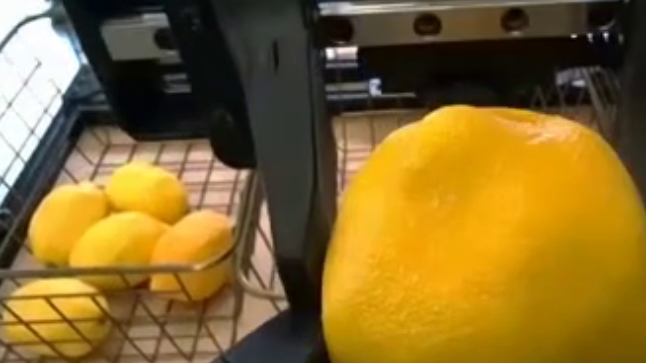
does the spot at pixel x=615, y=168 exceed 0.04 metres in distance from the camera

Yes

